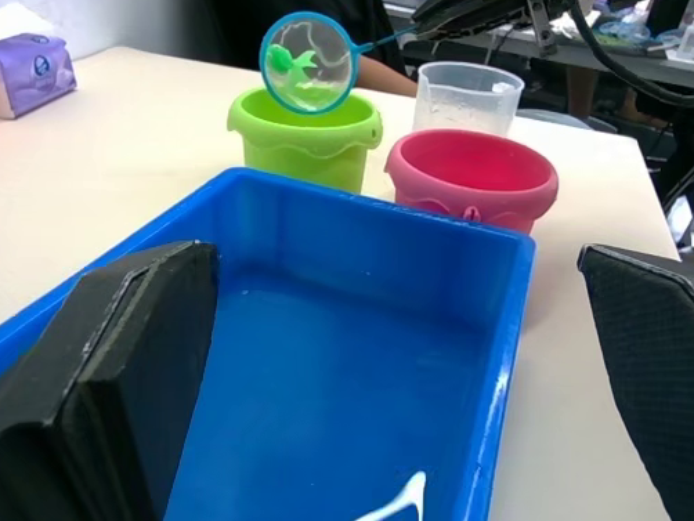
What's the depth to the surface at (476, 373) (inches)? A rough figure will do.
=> about 12 inches
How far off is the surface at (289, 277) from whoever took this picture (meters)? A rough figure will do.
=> about 0.36 meters
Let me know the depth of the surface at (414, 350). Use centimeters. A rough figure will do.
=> about 31 centimeters
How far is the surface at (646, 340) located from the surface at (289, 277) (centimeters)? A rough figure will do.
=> about 29 centimeters
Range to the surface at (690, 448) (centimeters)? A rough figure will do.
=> about 7 centimeters
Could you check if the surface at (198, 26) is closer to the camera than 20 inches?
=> no
